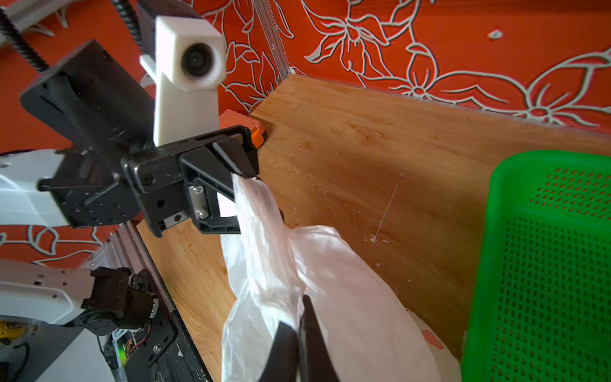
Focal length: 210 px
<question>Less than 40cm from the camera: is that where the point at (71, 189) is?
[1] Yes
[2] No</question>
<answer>[1] Yes</answer>
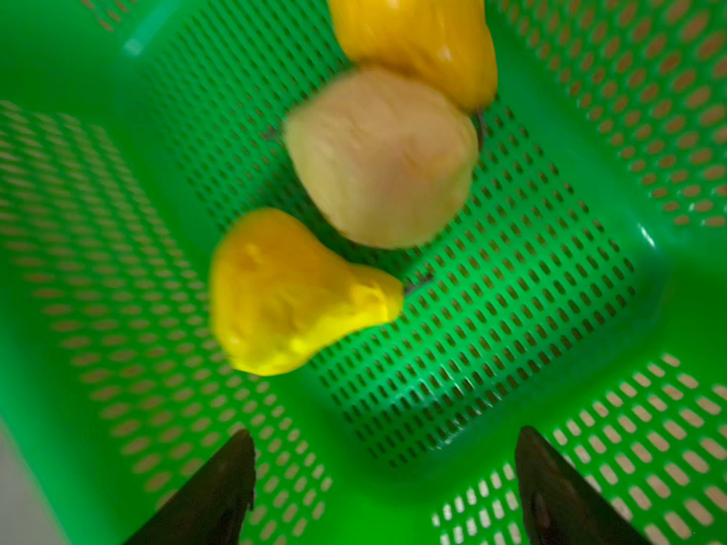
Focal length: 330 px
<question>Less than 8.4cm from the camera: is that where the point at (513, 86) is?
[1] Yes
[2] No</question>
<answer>[2] No</answer>
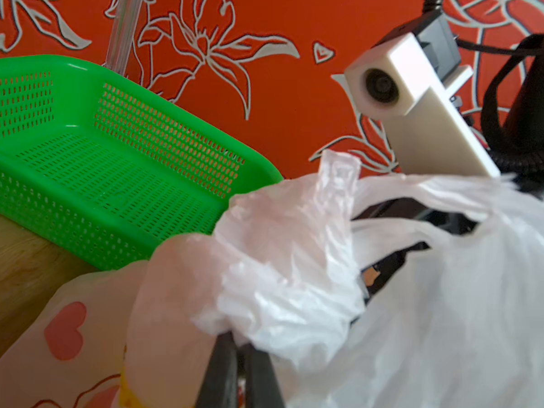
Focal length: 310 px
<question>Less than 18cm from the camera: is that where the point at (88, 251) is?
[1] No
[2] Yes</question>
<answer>[1] No</answer>
